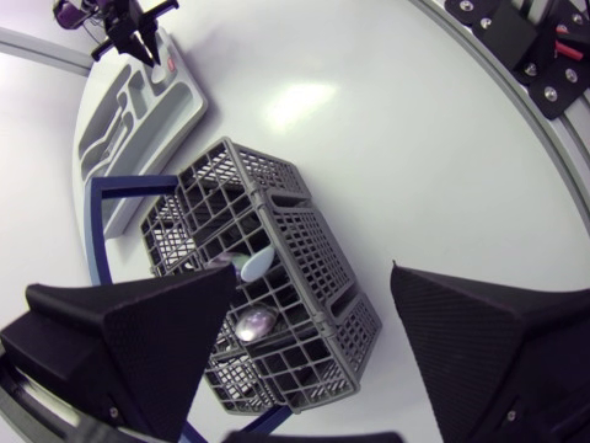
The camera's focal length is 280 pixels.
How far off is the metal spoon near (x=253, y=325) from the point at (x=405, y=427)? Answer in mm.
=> 267mm
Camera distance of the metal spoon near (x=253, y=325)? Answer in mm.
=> 174mm
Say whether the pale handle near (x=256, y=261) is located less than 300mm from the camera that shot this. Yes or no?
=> Yes
